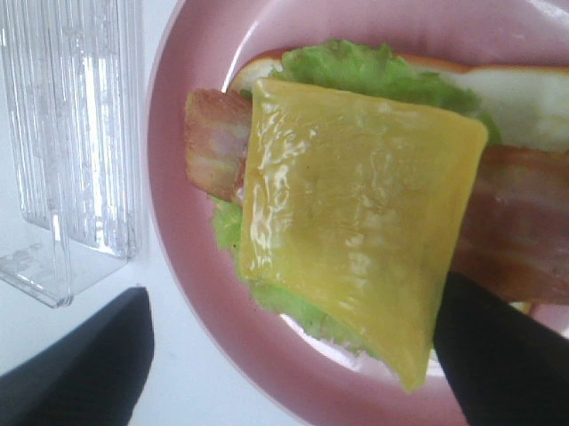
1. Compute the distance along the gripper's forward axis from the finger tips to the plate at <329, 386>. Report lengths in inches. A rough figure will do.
2 in
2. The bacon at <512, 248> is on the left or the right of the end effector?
Right
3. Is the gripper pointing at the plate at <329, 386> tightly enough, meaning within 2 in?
No
